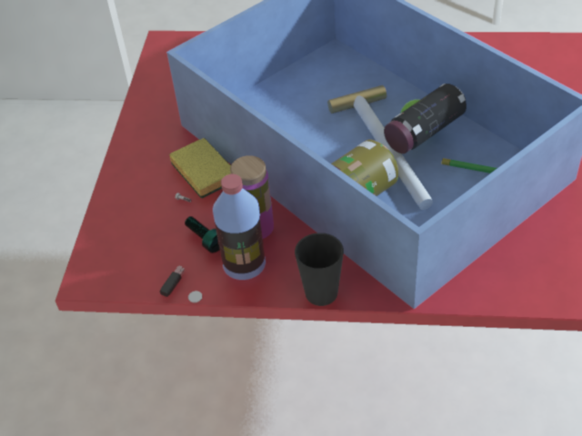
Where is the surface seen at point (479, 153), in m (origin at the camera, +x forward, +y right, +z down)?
(1.539, 0.334, -0.114)

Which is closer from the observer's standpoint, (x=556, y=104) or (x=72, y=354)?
(x=556, y=104)

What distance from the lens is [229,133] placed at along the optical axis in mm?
1498

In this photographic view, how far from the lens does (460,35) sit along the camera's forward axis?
150.5cm

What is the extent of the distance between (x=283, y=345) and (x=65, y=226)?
30.54 inches

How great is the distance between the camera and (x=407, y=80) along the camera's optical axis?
1.69 metres

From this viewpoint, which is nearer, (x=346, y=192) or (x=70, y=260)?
(x=346, y=192)

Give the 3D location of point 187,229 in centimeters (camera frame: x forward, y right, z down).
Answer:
(146.2, -17.4, 1.9)

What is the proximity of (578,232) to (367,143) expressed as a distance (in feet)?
1.22

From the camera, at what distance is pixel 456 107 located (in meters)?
1.49

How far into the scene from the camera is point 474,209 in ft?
4.18

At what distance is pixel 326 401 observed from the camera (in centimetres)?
207.5

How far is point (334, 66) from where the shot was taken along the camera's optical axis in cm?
173.6

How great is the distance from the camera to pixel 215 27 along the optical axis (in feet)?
5.13

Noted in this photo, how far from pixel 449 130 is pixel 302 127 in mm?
270

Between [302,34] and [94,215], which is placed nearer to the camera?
[94,215]

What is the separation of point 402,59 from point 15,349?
1.26m
